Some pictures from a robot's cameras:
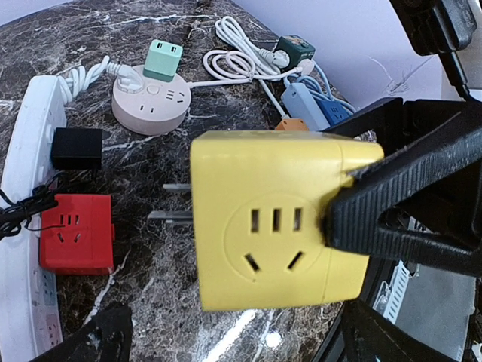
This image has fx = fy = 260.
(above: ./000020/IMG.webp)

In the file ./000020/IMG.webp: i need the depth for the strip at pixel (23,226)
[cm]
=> 13.2 centimeters from the camera.
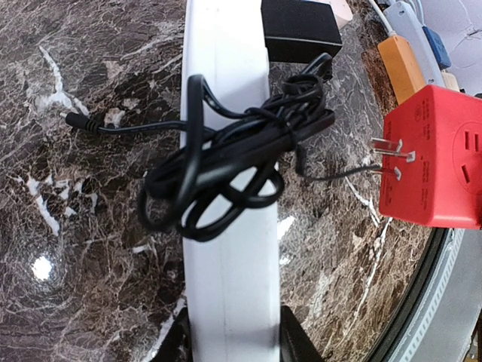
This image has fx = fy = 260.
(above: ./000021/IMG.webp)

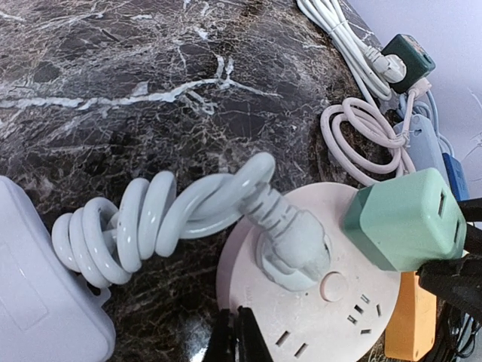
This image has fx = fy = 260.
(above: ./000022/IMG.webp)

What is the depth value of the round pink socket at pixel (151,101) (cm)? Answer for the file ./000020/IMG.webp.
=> Approximately 28.6 centimeters.
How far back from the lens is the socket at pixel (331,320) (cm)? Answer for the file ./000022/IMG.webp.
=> Looks like 10.3 centimeters.
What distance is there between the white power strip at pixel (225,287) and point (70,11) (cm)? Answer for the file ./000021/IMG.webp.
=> Best guess: 20.8 centimeters.
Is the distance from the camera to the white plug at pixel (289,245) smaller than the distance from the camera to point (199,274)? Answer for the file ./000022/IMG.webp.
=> Yes.
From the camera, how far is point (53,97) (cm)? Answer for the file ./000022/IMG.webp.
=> Point (53,97) sits about 11.0 centimeters away.
